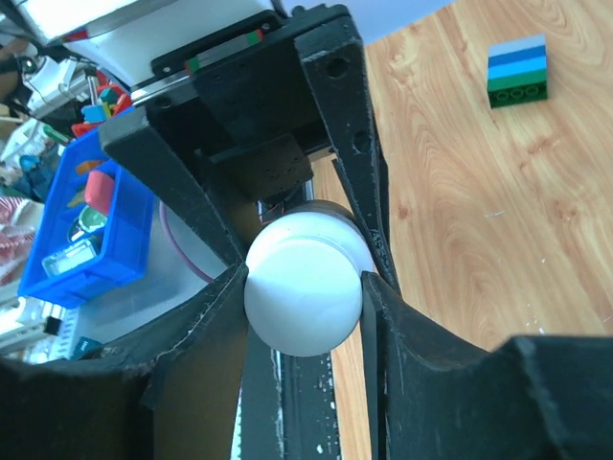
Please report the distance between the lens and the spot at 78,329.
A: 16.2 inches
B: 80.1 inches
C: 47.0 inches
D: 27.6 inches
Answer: D
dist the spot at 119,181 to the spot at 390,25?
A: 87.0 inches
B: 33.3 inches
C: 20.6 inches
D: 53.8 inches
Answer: C
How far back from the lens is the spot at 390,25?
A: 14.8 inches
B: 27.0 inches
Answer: B
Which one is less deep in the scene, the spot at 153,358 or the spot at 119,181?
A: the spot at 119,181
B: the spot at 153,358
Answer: B
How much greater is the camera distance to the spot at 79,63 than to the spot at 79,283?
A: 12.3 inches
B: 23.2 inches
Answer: B
